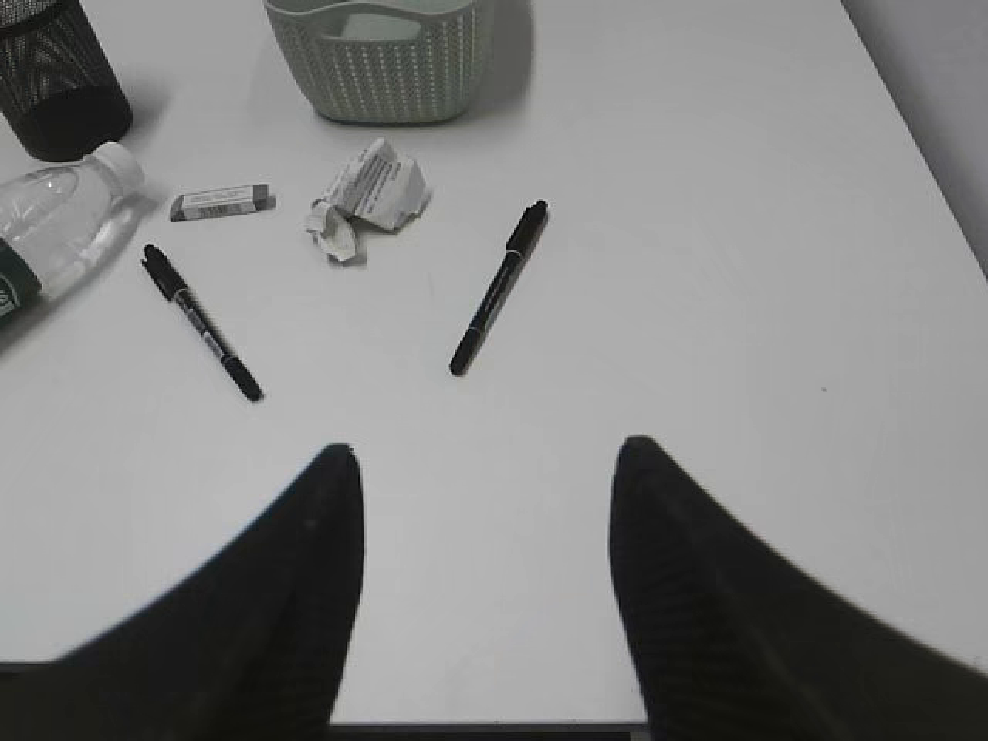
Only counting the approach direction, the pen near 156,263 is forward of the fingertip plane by 33.7cm.
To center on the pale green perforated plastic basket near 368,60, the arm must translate left.
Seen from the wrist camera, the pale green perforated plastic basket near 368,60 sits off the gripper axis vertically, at 3.6cm up.
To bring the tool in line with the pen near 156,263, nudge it left.
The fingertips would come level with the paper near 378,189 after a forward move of 36.4cm.
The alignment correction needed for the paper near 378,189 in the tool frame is 6.1cm left and 3.3cm down.
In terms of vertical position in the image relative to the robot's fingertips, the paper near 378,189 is further up.
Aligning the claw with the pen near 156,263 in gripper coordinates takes 19.1cm left and 7.1cm down.
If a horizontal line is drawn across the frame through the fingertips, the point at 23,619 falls below it.
